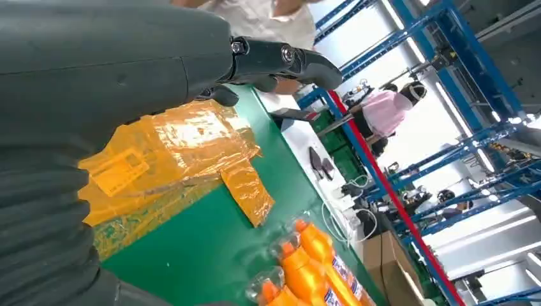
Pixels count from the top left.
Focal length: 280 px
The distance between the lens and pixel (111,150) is 32.3 centimetres.
